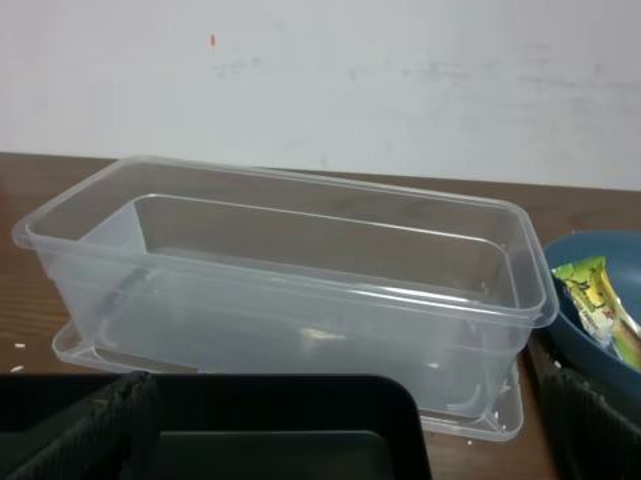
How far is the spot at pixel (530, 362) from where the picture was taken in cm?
The camera is 32 centimetres from the spot at pixel (530, 362).
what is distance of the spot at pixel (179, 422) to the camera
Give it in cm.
About 27 centimetres from the camera.
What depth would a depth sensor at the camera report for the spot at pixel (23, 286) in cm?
39 centimetres, roughly.
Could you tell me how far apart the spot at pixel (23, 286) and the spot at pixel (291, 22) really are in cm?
It comes to 40 centimetres.
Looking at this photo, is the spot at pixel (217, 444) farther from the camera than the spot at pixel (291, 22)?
No.
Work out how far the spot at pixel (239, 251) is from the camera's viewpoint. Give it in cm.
Somewhere near 40 centimetres.
